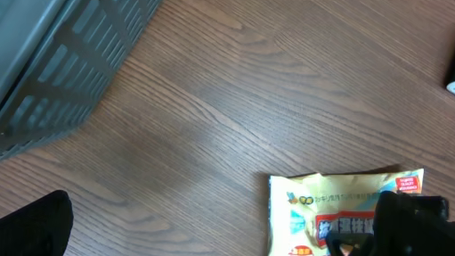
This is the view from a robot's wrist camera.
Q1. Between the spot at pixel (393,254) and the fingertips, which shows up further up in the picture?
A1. the fingertips

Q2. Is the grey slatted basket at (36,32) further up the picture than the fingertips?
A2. yes

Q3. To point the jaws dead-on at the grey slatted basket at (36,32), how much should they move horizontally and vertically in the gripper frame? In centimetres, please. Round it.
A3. 8 cm to the left, 4 cm up

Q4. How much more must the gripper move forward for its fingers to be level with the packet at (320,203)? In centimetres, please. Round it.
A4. 23 cm

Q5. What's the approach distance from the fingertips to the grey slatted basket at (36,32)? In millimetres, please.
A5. 62 mm

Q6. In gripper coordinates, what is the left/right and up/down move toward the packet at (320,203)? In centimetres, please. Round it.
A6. 14 cm to the right, 23 cm down

